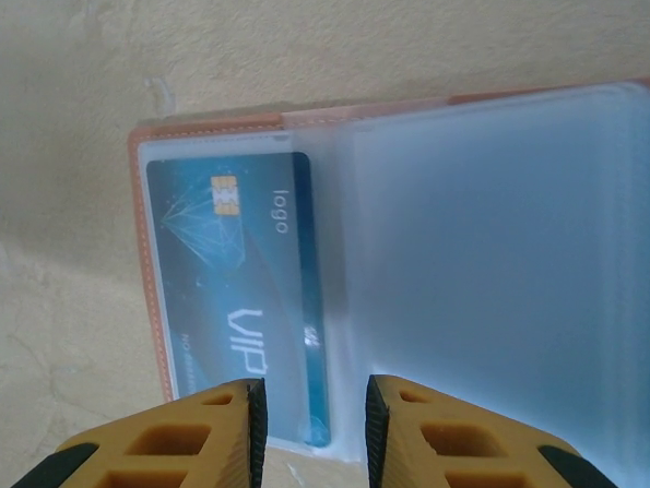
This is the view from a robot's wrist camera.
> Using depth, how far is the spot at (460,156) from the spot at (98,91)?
Best guess: 12.4 centimetres.
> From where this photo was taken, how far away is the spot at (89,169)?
It's about 15.5 centimetres away.
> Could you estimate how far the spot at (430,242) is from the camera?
Close to 9.9 centimetres.
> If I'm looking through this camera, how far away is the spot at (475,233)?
9.5 centimetres, roughly.
